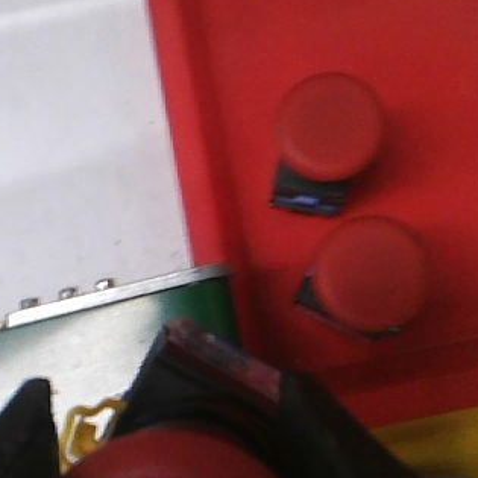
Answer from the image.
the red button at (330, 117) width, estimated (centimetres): 4
